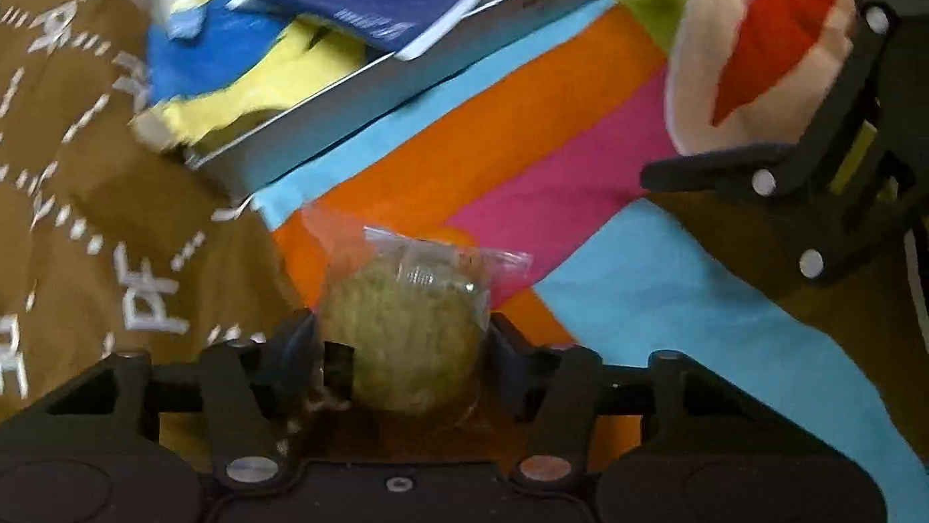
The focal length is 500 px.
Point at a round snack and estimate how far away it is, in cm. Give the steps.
Location: (407, 312)
Edge pixels: (321, 316), (480, 346)
Apparent size = √((480 - 321)² + (346 - 316)²) = 162 px
Physical size ≈ 4.4 cm
Depth = focal length · physical size / apparent size = 500 · 4.4 / 162 = 13.6 cm
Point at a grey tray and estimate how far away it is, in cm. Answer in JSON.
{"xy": [244, 164], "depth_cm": 20.7}
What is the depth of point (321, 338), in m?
0.134
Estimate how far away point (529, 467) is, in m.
0.059
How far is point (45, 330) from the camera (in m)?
0.145
